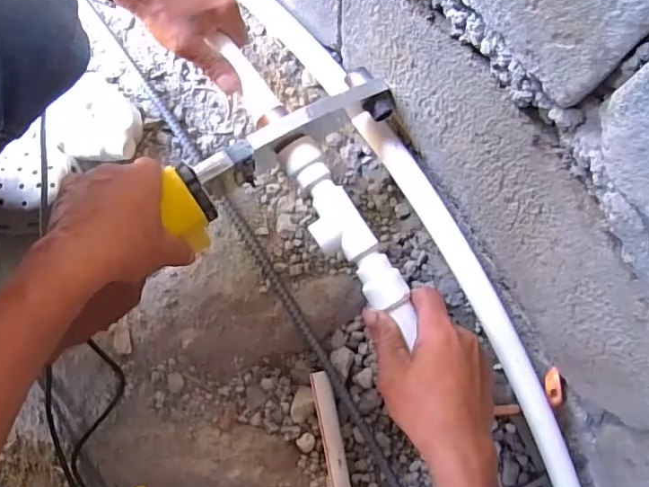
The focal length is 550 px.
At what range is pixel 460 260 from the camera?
0.479 m

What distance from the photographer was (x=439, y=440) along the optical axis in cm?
35.6

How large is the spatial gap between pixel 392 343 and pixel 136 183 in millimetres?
220

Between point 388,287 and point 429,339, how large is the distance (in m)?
0.058

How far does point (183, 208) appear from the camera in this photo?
1.354 feet

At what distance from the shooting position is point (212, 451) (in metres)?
0.542

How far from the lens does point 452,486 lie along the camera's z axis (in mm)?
348

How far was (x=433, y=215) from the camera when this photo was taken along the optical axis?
0.487 metres

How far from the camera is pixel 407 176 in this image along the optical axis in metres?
0.487

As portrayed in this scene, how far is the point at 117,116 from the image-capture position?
55.5 centimetres

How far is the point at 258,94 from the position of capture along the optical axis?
451 mm

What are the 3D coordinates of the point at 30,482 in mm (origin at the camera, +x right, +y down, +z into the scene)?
(-343, 280, 542)

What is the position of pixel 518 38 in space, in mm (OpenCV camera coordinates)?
(109, -112, 272)

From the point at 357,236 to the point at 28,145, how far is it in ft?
1.292

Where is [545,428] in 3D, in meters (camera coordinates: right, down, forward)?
(0.207, 0.152, 0.452)
